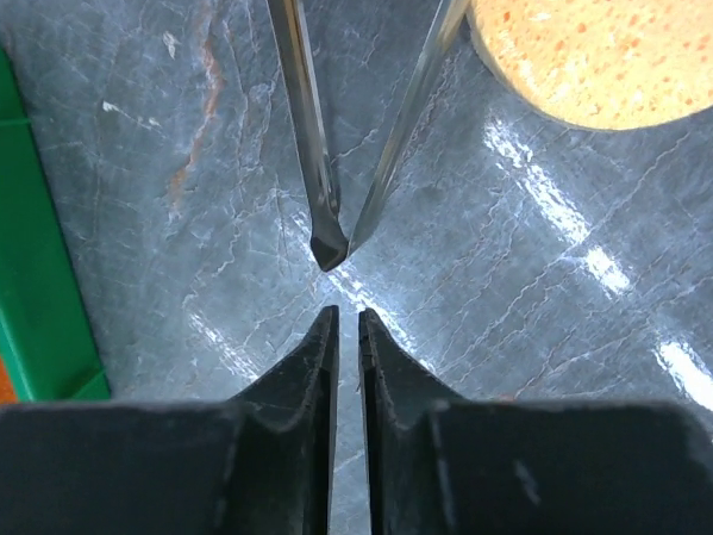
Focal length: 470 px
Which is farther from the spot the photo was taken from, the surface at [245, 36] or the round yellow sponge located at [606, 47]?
the surface at [245, 36]
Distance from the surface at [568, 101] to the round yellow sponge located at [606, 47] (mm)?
19 millimeters
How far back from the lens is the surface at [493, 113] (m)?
0.200 meters
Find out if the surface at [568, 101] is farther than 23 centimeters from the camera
no
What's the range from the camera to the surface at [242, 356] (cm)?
27.6 centimeters
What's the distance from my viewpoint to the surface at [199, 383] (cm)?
29.0 centimeters
